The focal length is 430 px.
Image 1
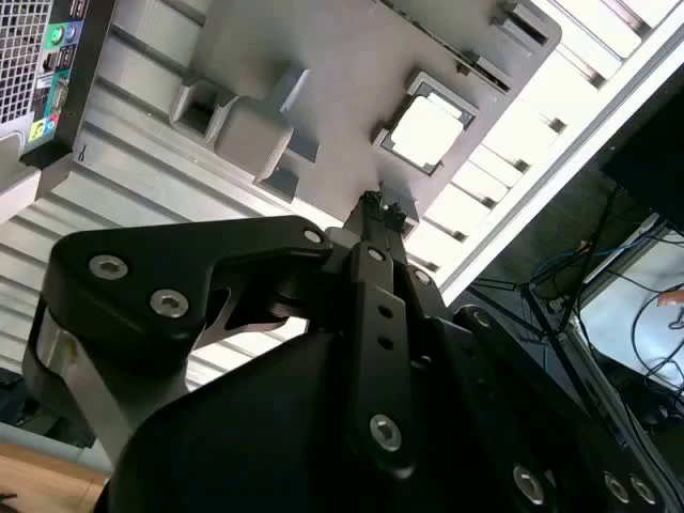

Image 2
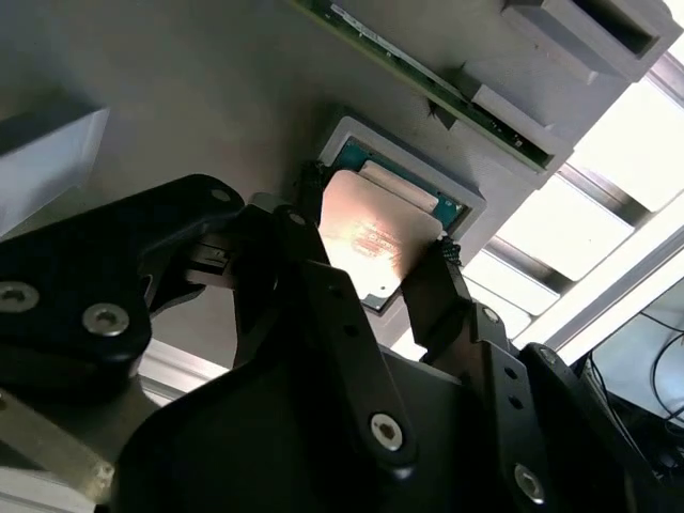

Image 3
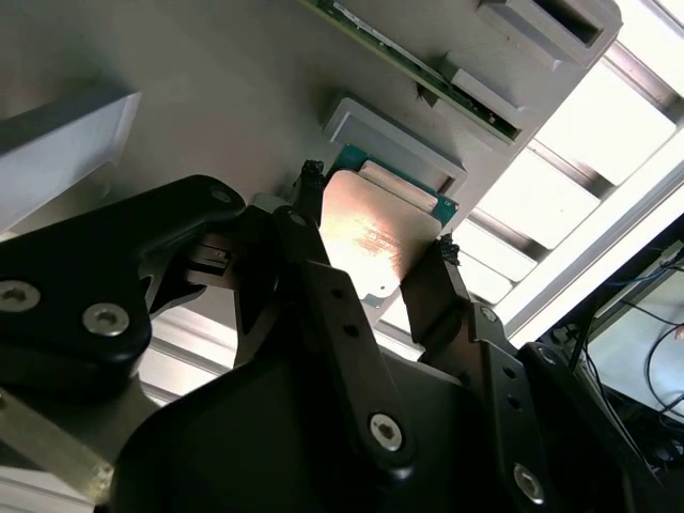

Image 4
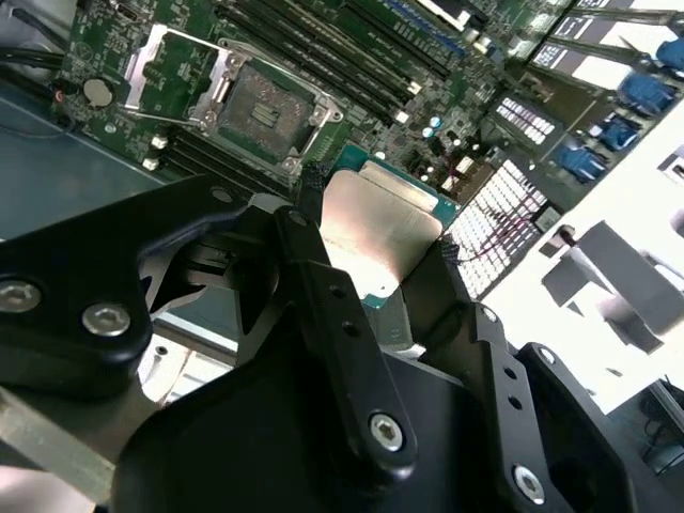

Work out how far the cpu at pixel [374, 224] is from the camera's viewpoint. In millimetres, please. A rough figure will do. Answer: 145 mm
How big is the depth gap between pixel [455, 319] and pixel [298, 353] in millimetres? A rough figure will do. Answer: 44 mm
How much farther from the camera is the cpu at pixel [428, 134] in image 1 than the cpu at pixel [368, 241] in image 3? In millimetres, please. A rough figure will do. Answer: 167 mm
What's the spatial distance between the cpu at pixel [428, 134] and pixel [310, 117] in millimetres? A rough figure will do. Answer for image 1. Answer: 90 mm
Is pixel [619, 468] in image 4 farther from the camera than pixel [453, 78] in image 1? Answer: nope
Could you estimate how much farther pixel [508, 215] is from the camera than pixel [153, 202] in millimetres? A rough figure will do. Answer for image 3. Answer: 104 mm
